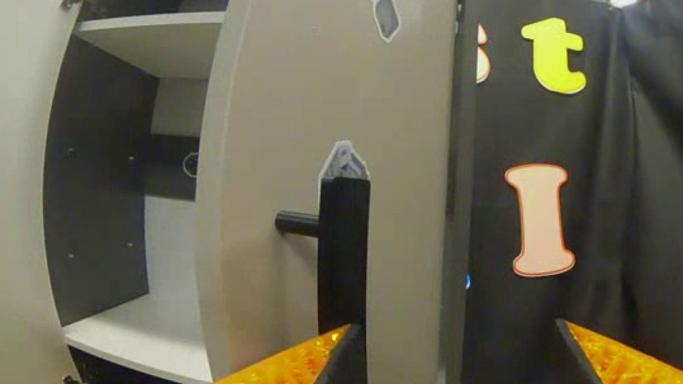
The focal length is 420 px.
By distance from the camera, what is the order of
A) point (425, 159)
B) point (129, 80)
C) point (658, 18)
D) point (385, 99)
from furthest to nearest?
point (658, 18) > point (129, 80) > point (425, 159) > point (385, 99)

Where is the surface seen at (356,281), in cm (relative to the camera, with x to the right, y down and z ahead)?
(0.5, 4.5, 17.3)

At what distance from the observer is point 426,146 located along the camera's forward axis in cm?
32.7

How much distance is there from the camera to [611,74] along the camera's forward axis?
931mm

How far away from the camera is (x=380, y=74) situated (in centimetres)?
25.4

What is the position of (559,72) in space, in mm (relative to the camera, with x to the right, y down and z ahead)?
(594, -377, 951)

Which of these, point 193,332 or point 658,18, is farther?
point 658,18

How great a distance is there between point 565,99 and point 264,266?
104.4 cm

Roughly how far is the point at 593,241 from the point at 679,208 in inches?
9.92

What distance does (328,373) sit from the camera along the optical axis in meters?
0.125

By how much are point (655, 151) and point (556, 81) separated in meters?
0.355

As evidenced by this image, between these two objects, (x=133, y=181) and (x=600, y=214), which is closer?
(x=133, y=181)

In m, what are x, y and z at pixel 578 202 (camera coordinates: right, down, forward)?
(0.599, 0.040, 0.899)

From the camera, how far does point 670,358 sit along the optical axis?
0.639 meters

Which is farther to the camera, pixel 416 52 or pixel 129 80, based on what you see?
pixel 129 80

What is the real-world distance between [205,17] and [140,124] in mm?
340

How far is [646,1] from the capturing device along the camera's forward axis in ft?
2.675

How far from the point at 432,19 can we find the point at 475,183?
64.5cm

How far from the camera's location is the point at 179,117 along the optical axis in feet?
2.326

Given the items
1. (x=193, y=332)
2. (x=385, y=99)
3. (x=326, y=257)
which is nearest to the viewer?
(x=326, y=257)

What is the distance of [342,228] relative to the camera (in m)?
0.172

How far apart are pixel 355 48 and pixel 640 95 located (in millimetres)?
1049

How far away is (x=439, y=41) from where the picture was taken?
0.335 metres
